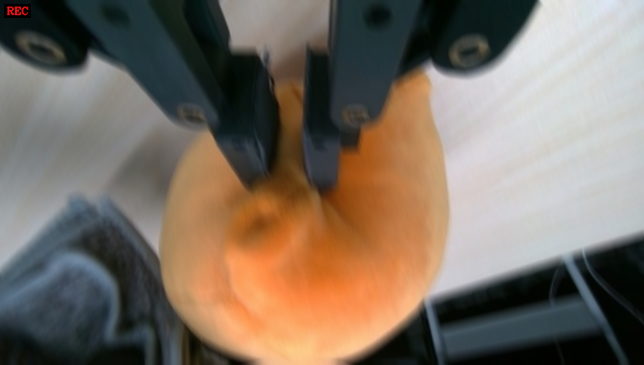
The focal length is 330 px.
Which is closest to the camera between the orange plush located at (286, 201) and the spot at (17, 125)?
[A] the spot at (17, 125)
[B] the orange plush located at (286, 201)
[B]

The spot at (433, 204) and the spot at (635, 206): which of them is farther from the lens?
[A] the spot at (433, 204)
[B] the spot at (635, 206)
[B]

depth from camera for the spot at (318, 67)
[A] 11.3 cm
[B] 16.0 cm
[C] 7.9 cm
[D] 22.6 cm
[C]

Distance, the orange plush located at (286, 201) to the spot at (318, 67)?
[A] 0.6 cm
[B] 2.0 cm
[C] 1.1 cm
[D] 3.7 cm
[D]

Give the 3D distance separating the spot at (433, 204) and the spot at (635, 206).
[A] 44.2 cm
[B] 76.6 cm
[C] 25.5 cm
[C]

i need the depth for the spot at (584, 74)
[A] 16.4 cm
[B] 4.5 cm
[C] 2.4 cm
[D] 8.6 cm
[A]

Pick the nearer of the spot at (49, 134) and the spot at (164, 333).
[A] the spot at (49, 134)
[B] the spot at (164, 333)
[B]

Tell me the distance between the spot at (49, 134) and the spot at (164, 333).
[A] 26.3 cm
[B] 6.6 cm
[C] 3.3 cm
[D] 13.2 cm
[D]

